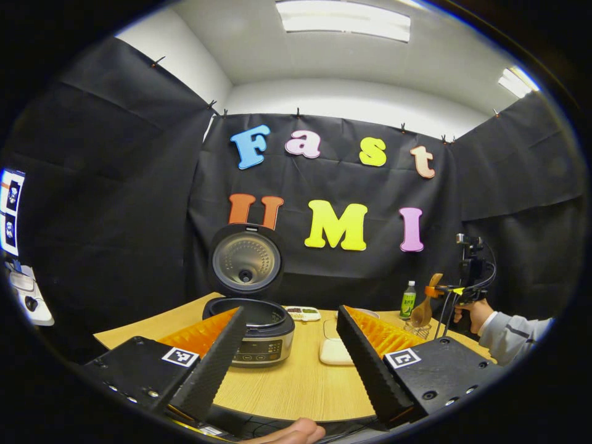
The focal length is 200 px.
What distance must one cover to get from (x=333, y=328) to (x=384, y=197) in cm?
88.2

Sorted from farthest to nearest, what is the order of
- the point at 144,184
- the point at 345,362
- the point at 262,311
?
the point at 144,184
the point at 262,311
the point at 345,362

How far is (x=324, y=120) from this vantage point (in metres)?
1.22

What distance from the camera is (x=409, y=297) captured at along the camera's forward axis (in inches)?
28.62

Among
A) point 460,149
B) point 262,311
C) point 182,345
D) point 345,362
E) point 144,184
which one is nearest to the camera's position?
point 182,345

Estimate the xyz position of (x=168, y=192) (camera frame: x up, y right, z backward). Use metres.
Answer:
(0.191, -0.716, -0.920)

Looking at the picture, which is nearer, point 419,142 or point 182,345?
point 182,345

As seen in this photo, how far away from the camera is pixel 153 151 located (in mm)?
790

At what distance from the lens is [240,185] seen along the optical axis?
114.7 cm

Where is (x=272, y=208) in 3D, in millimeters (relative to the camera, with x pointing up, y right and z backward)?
(91, -133, -1123)

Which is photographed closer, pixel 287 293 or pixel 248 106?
pixel 287 293

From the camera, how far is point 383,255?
102.7 centimetres

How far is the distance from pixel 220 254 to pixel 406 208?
105.6cm

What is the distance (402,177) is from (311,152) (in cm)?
62.8

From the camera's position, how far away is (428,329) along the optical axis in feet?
1.39

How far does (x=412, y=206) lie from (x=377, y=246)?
0.38 meters

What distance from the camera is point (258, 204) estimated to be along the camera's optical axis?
1128mm

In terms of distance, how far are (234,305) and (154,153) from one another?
3.133 feet

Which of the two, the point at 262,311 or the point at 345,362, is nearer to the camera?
the point at 345,362

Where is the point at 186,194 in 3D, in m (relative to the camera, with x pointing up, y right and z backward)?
(0.188, -0.659, -1.043)

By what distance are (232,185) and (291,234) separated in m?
0.50

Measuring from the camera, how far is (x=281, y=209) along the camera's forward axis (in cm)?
112.7

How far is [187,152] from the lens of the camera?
3.331ft
